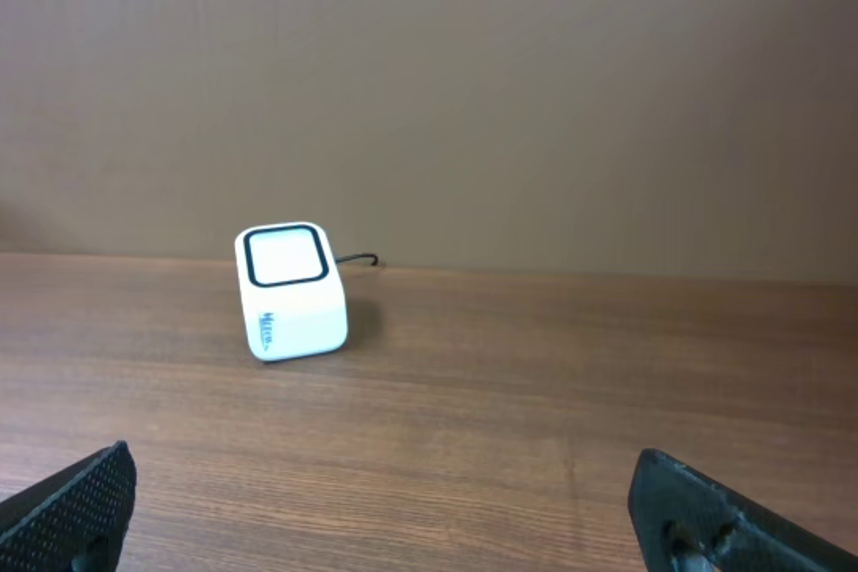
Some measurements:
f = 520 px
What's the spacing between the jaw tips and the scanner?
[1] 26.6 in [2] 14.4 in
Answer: [2] 14.4 in
